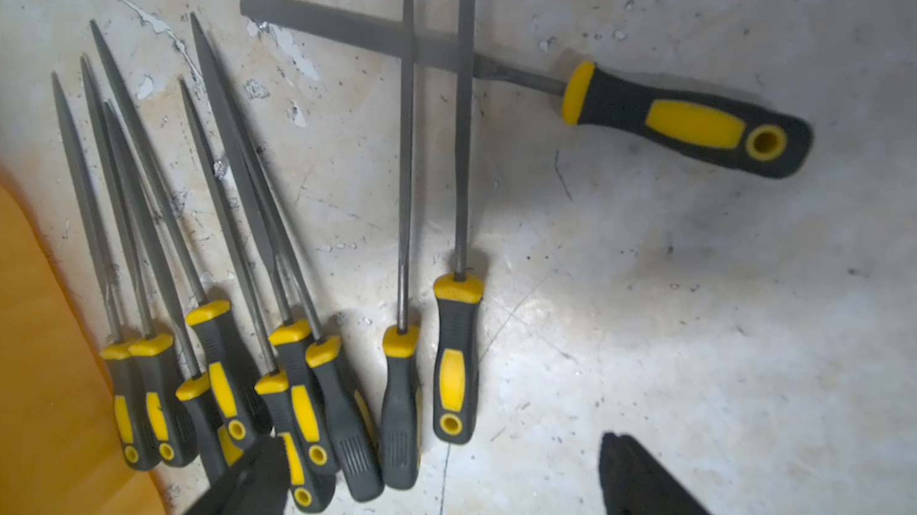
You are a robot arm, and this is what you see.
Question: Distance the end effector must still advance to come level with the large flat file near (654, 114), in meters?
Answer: 0.050 m

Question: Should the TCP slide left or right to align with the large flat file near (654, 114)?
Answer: right

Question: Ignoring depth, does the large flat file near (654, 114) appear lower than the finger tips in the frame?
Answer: no

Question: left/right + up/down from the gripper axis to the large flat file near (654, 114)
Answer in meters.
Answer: 0.056 m to the right, then 0.064 m up

